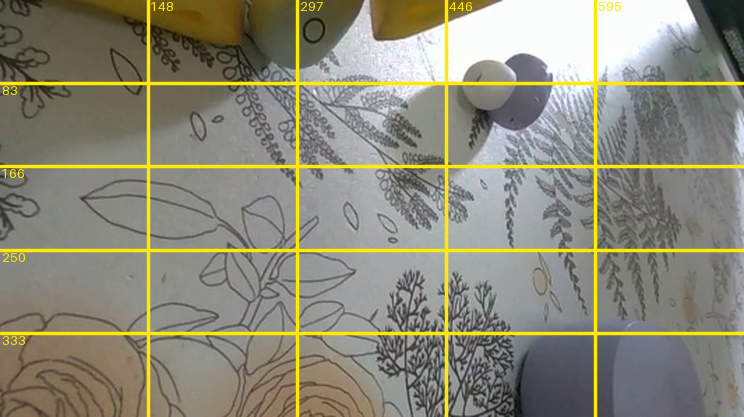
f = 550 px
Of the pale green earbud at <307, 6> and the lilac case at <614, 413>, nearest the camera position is the pale green earbud.
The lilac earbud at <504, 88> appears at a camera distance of 5.2 inches.
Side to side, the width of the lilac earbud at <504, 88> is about 0.8 inches.
